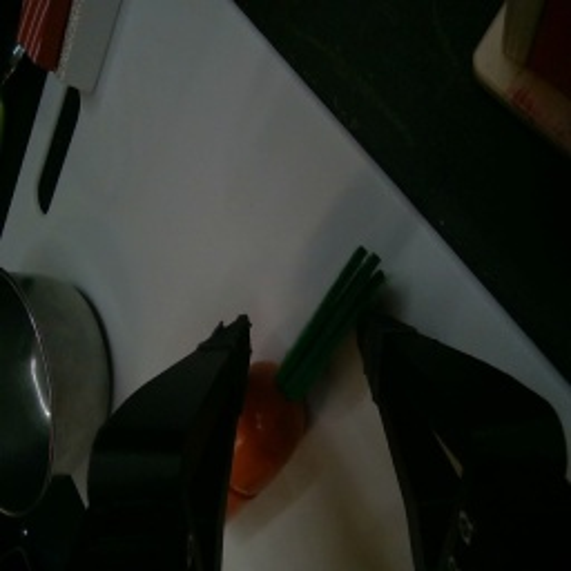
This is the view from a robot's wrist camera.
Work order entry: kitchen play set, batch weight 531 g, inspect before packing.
How much farther off is the point at (x=161, y=32) than the point at (x=460, y=97)?
Answer: 64 mm
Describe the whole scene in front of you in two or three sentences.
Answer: In a dimly lit view, my two dark gripper fingers reach over a white board-like surface toward an orange carrot with a green top. A shiny metal pot or pan sits at the left, and part of a red and light-coloured object is at the upper left. The area beyond the white surface is dark, with another partly visible object in the upper right corner.
I need to know: is the spot at (x=201, y=204) over 100 mm from the camera?
Answer: yep
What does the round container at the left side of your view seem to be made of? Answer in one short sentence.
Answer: It seems to be made of shiny metal.
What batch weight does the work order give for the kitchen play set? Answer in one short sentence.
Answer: The work order gives a batch weight of 531 g.
I'd like to know how much farther the point at (x=224, y=114) is than the point at (x=411, y=126) from where the camera is.
Answer: 39 mm
Depth reading at the carrot at (x=262, y=436)?
Answer: 140 mm
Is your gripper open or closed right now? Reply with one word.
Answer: Open
